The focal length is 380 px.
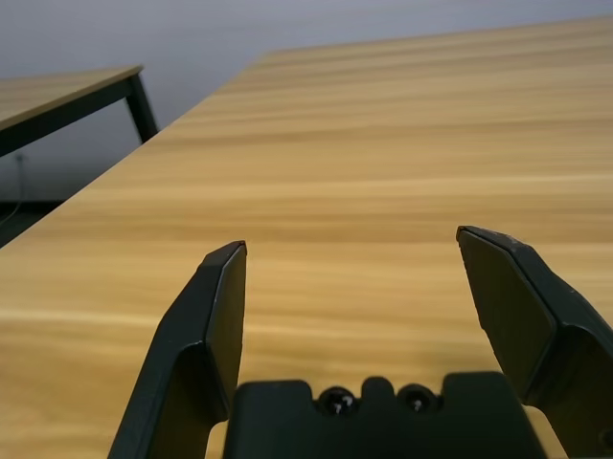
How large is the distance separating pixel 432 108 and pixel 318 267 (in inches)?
11.40

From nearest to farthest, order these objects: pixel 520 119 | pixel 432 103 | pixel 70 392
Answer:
pixel 70 392 < pixel 520 119 < pixel 432 103

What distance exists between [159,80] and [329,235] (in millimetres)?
1067

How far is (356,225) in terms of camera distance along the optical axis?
25.3 centimetres

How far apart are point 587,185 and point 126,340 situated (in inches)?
11.96

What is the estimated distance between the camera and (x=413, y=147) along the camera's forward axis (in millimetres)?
344

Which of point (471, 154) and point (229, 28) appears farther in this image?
point (229, 28)

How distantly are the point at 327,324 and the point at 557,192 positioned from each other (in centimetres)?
18.9

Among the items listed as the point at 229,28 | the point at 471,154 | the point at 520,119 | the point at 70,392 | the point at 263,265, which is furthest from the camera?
the point at 229,28

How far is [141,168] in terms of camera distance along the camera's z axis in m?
0.388

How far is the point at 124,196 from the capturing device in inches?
13.30

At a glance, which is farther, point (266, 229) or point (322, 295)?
point (266, 229)

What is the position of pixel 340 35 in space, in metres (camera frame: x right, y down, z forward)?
(0.079, -0.454, 0.881)

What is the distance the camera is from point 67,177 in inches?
58.40

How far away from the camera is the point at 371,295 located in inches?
7.75

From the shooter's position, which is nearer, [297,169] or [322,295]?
[322,295]

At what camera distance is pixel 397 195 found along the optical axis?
0.277m

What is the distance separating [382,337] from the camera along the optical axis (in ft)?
0.569

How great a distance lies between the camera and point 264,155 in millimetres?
372

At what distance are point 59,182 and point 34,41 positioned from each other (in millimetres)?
544

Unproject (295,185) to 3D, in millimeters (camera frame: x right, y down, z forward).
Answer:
(-9, -36, 310)

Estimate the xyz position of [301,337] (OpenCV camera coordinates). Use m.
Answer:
(-0.003, 0.051, 0.180)

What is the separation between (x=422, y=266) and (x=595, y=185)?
0.486 feet
